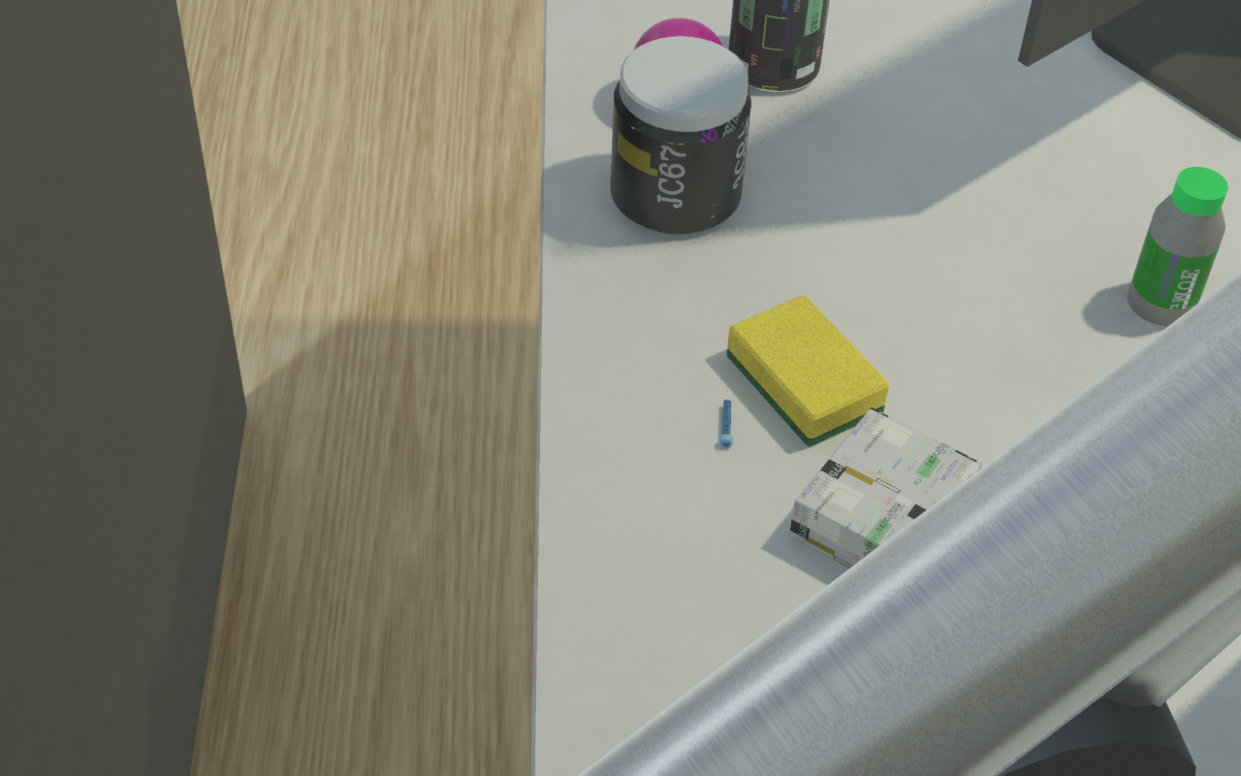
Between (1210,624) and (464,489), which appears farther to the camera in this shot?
(464,489)

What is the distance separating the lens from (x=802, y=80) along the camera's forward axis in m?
1.31

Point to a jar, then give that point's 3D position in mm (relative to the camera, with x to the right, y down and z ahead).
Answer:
[680, 135], at (37, -155, 1148)

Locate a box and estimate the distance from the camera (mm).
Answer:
[875, 488], 1031 mm

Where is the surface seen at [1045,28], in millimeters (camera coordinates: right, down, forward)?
(259, -219, 1140)

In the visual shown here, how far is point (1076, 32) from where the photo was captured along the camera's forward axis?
1170 mm

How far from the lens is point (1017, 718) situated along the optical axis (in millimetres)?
584

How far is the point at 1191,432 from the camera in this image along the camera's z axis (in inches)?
22.91

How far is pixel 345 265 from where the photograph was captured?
86.49 inches

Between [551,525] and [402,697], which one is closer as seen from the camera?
[551,525]

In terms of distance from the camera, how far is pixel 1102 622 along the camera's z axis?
22.87 inches

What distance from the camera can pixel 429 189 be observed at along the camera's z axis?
7.517 feet

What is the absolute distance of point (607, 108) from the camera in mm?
1296

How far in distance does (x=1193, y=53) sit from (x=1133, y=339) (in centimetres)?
29.4

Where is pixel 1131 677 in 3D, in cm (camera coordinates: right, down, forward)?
(19.3, 10.9, 70.4)

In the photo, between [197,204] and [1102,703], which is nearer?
[1102,703]

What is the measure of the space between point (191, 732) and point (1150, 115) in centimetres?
102.0

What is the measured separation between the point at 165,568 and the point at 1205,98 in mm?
931

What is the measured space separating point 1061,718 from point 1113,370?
11.7cm
